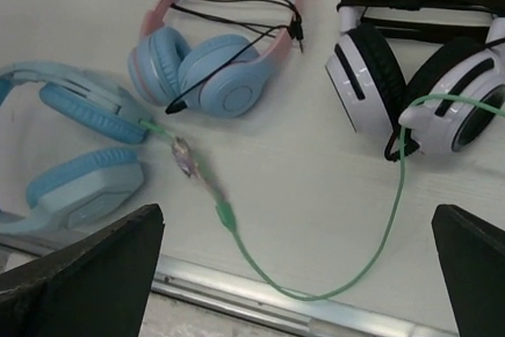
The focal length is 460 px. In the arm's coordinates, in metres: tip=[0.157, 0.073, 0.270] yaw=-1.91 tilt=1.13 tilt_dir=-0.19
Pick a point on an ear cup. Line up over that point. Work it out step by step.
Ear cup: pixel (65, 101)
Where the gripper would land: (396, 243)
Gap right in the picture ≈ -0.309 m
Gap up in the picture ≈ 0.142 m
Picture right, in the arm's axes = (cos(yaw), sin(yaw)) = (cos(-1.91), sin(-1.91)) = (-0.333, -0.943)
Picture up, in the arm's axes = (-sin(yaw), cos(yaw)) = (0.943, -0.333)
Move = gap right × picture right + gap up × picture up = -0.309 × (-0.333, -0.943) + 0.142 × (0.943, -0.333) = (0.237, 0.244) m
New position = tip + move = (0.157, 0.073) + (0.237, 0.244) = (0.394, 0.317) m
Distance to move = √(0.237² + 0.244²) = 0.340 m
Lined up already (within 0.02 m)? 0.340 ≥ 0.02, so no
